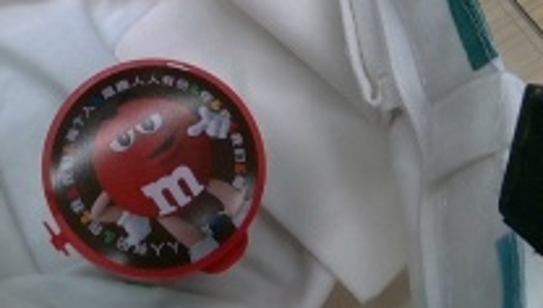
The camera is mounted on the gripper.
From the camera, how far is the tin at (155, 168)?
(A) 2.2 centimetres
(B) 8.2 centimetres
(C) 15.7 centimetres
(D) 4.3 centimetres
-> C
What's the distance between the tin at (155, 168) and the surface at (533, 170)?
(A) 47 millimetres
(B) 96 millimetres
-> B
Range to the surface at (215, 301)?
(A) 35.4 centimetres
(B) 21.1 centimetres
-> B
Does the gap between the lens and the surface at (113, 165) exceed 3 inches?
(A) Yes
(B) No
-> A
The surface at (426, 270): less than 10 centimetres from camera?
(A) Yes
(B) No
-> B
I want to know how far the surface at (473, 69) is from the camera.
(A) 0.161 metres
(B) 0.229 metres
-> A
